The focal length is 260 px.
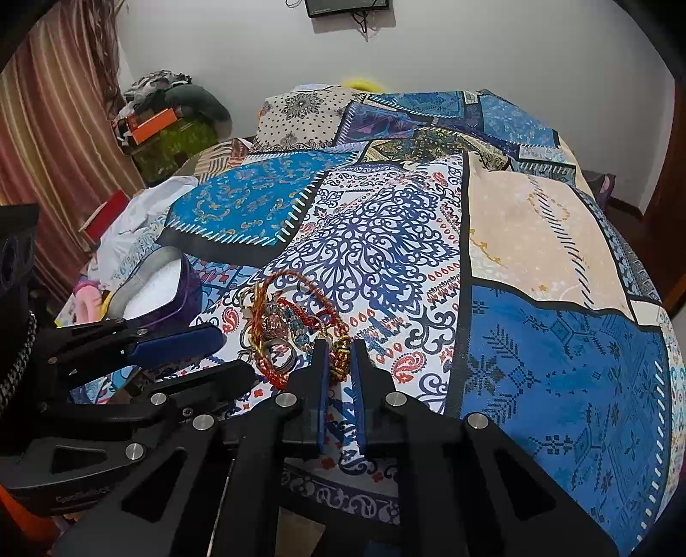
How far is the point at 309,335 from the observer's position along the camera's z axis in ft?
0.446

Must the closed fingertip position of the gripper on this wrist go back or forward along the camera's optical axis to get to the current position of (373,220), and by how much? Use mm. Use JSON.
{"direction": "forward", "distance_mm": 47}

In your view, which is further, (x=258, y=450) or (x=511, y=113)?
(x=511, y=113)

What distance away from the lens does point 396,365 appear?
0.380 feet

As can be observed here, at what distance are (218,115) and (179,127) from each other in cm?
28.5

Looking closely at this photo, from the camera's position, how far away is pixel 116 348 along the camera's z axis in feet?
0.355

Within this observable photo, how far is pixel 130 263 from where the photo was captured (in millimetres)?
330

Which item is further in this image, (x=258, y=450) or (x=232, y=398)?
(x=232, y=398)

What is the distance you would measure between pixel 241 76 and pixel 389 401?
1.782 metres

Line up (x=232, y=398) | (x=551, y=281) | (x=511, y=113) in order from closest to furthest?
(x=232, y=398)
(x=551, y=281)
(x=511, y=113)

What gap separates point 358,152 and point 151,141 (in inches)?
57.55

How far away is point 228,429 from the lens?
6.7cm

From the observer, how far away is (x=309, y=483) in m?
0.073

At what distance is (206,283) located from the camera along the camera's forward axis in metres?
0.235

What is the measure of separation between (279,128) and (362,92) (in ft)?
0.828

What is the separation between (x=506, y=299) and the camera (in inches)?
4.97

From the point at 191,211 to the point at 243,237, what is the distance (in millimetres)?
111

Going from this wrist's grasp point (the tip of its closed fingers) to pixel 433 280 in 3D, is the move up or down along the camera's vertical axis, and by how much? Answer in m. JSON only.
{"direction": "up", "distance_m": 0.038}

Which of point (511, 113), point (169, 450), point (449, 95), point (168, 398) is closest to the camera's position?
point (169, 450)

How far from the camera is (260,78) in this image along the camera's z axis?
116.7 centimetres

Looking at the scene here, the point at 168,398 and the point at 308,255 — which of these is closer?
the point at 168,398

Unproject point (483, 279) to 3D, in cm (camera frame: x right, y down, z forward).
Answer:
(8.7, -0.2, 13.8)

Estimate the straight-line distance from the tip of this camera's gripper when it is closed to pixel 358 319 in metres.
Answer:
0.022

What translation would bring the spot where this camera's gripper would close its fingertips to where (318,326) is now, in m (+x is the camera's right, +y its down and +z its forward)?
(-0.009, -0.014, 0.008)

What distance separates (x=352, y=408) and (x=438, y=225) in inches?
5.38

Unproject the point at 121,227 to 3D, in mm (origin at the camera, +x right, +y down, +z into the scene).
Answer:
(-700, -184, 648)

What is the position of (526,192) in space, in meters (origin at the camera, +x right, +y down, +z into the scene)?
(0.211, -0.100, 0.222)
